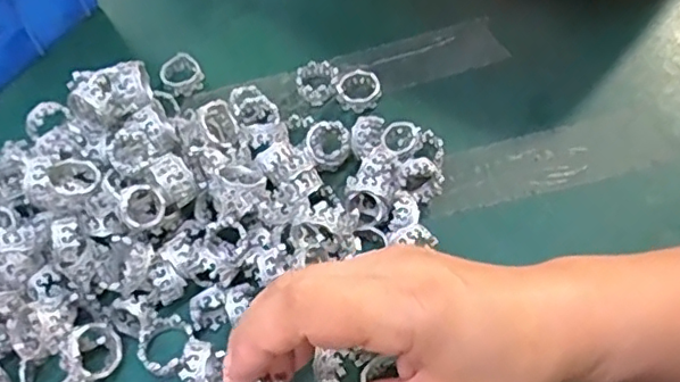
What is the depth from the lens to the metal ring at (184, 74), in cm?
43.2
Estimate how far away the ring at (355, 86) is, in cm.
41.2
